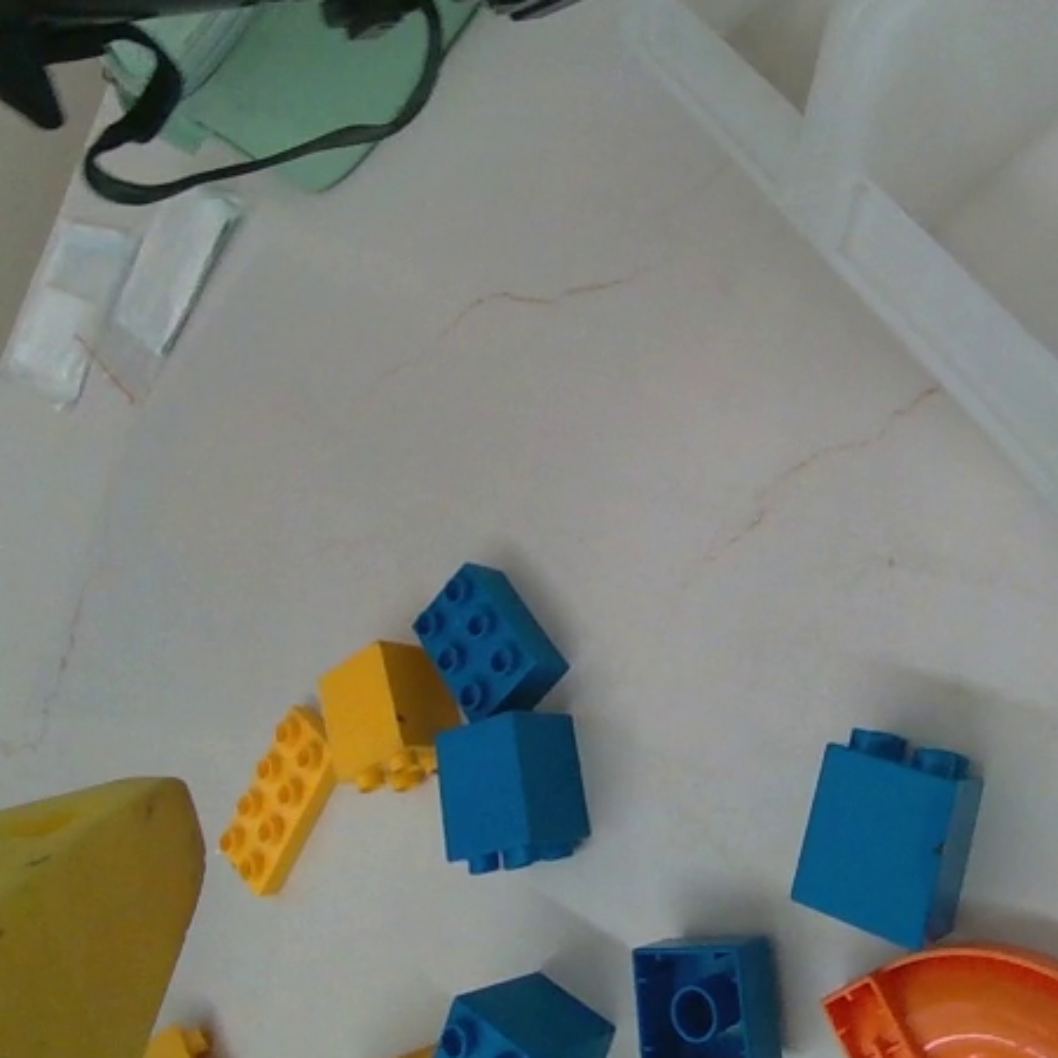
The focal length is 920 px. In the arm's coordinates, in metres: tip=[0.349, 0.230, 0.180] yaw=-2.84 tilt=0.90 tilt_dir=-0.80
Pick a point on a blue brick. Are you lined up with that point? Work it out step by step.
Blue brick: at (892, 815)
Spot straight below the gripper: (951, 808)
Gap right in the image: about -0.013 m
Gap up in the image: about -0.001 m
Image right, in the arm's axes = (cos(yaw), sin(yaw)) = (cos(-2.84), sin(-2.84)) = (-0.955, -0.297)
Image up, in the arm's axes = (-sin(yaw), cos(yaw)) = (0.297, -0.955)
Move = gap right * image right + gap up * image up = -0.013 * (-0.955, -0.297) + (-0.001) * (0.297, -0.955) = (0.012, 0.005) m
New position = tip + move = (0.349, 0.230) + (0.012, 0.005) = (0.361, 0.235) m
Distance to move = sqrt(0.012^2 + 0.005^2) = 0.013 m
Lined up (within 0.02 m)? 0.013 < 0.02, so yes
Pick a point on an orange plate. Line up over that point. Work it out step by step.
Orange plate: at (951, 1002)
Spot straight below the gripper: (951, 808)
Gap right in the image: about -0.008 m
Gap up in the image: about -0.043 m
Image right, in the arm's axes = (cos(yaw), sin(yaw)) = (cos(-2.84), sin(-2.84)) = (-0.955, -0.297)
Image up, in the arm's axes = (-sin(yaw), cos(yaw)) = (0.297, -0.955)
Move = gap right * image right + gap up * image up = -0.008 * (-0.955, -0.297) + (-0.043) * (0.297, -0.955) = (-0.005, 0.043) m
New position = tip + move = (0.349, 0.230) + (-0.005, 0.043) = (0.344, 0.273) m
Distance to move = sqrt((-0.005)^2 + 0.043^2) = 0.043 m
Lined up already (within 0.02 m)? 0.043 >= 0.02, so no
